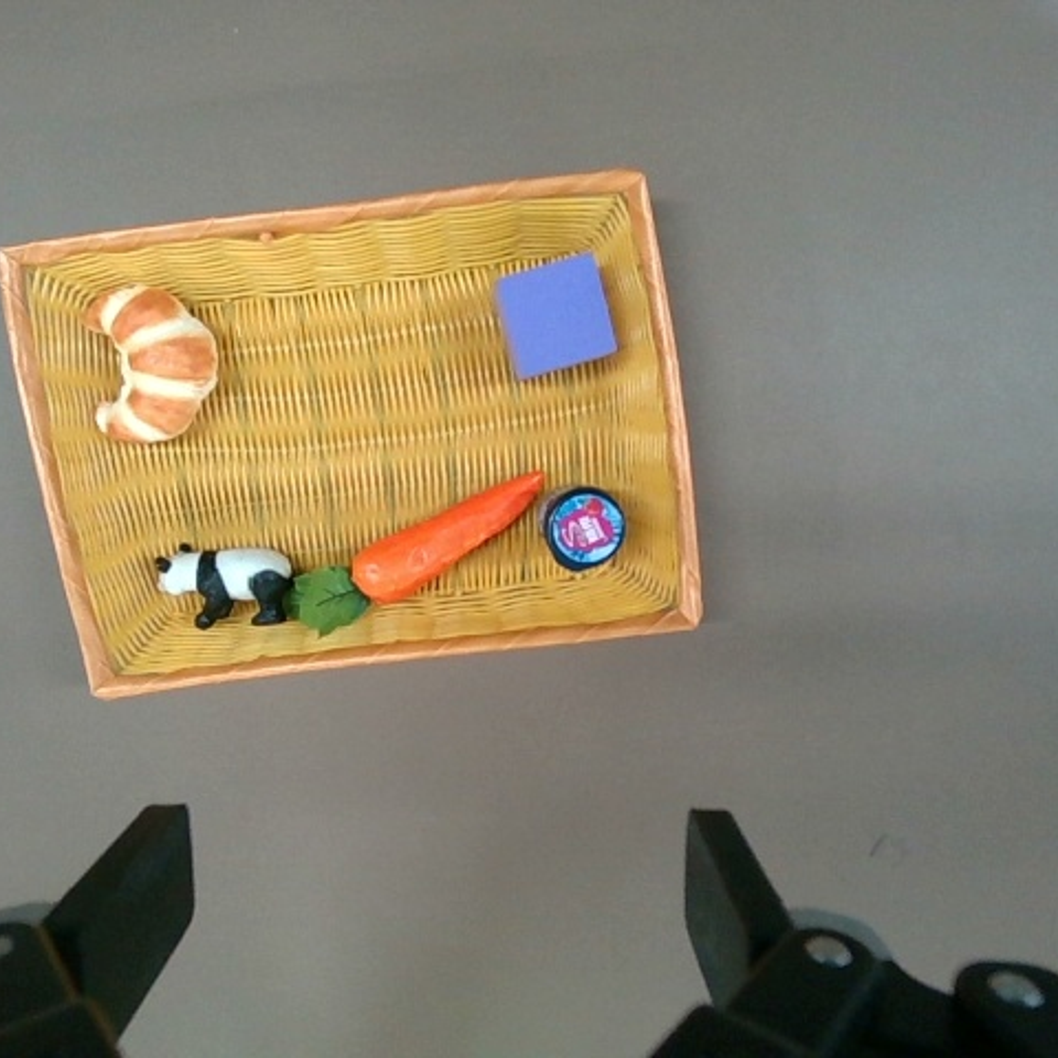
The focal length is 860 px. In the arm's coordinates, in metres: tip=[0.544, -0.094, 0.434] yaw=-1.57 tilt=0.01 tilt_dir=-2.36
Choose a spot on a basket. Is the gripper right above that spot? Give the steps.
Basket: at (369, 402)
Going straight down, the gripper lands at: (472, 569)
Error right in the picture ≈ -0.068 m
Error up in the picture ≈ 0.115 m
Picture right, in the arm's axes = (cos(yaw), sin(yaw)) = (cos(-1.57), sin(-1.57)) = (0.001, -1.000)
Picture up, in the arm's axes = (-sin(yaw), cos(yaw)) = (1.000, 0.001)
Move = error right · picture right + error up · picture up = -0.068 · (0.001, -1.000) + 0.115 · (1.000, 0.001) = (0.115, 0.068) m
Target = tip + move = (0.544, -0.094) + (0.115, 0.068) = (0.659, -0.026) m
Length of the move = √(0.115² + 0.068²) = 0.134 m
Lined up (within 0.02 m)? 0.134 ≥ 0.02, so no
